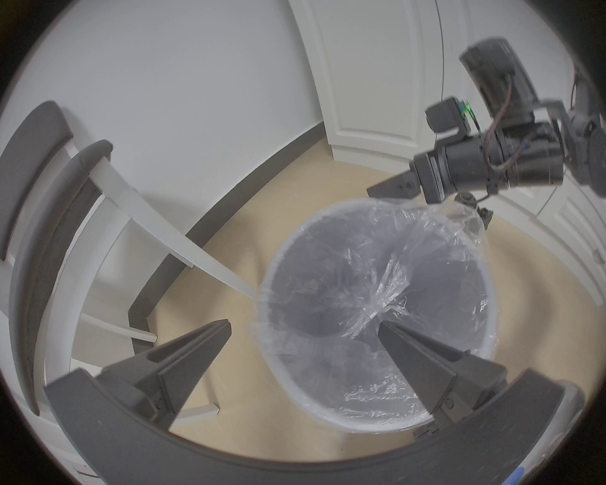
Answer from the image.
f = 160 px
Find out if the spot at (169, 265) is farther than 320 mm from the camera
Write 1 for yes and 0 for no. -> 1
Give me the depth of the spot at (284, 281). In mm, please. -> 178 mm
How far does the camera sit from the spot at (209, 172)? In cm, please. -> 51.5 cm
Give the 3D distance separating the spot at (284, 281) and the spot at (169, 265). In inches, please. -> 23.5 in
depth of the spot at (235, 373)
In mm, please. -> 317 mm
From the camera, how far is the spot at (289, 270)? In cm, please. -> 18.4 cm
